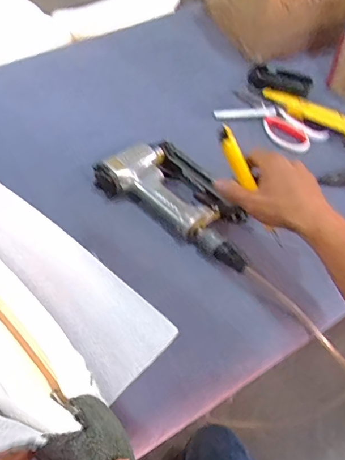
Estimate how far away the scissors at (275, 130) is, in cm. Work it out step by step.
Edge pixels: (234, 93), (329, 135)
Actual size parallel to the image plane ≈ 17.3 cm
Size in pixels = √((329 − 234)² + (135 − 93)²) = 104 px
Focal length ≈ 420 px
Distance = focal length × actual size ÷ size in pixels = 420 × 17.3 ÷ 104 = 69.9 cm
